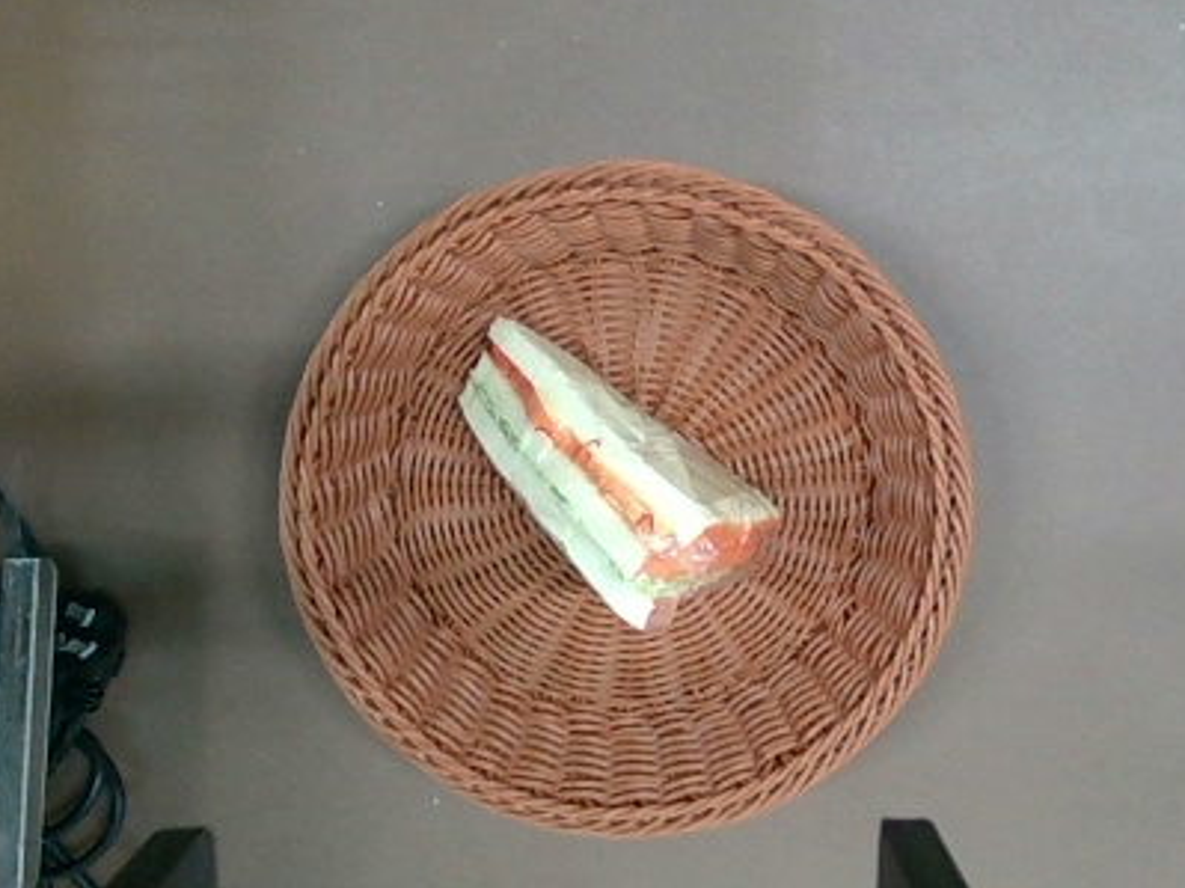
Question: Which would hide a smaller part of the camera image when carried close to the lens, the round reddish-brown basket at column 375, row 547 or the sandwich?
A: the round reddish-brown basket
B: the sandwich
Answer: B

Question: If someone subtracted the length of the sandwich from the length of the round reddish-brown basket at column 375, row 547 and got a positive number, did they make an error?
A: no
B: yes
Answer: A

